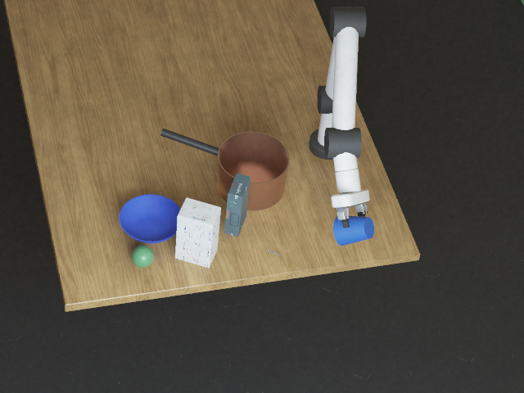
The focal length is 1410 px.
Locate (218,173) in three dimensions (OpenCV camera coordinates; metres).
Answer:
(-0.122, -0.063, 3.935)

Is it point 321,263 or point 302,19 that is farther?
point 302,19

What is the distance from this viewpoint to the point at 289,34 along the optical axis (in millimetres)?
4455

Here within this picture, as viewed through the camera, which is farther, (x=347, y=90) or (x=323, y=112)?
(x=323, y=112)

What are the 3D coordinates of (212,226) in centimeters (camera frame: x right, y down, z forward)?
(-12.8, 7.7, 366.0)

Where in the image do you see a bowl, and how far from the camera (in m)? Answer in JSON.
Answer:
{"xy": [150, 218], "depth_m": 3.883}

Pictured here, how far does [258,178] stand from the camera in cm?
401.9

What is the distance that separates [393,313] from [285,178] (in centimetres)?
83.7

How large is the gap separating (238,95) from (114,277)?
79.4 cm

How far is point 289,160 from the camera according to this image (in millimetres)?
3920

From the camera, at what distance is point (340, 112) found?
12.055 ft

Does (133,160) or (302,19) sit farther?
(302,19)

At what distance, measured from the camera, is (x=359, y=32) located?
147.35 inches

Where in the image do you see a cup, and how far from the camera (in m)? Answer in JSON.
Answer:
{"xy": [354, 230], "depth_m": 3.659}

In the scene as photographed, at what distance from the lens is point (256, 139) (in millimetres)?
4004

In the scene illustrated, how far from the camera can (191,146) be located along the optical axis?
3926 mm

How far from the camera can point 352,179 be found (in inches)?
144.04

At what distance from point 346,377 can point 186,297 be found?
0.578 m

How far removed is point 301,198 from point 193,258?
1.295ft
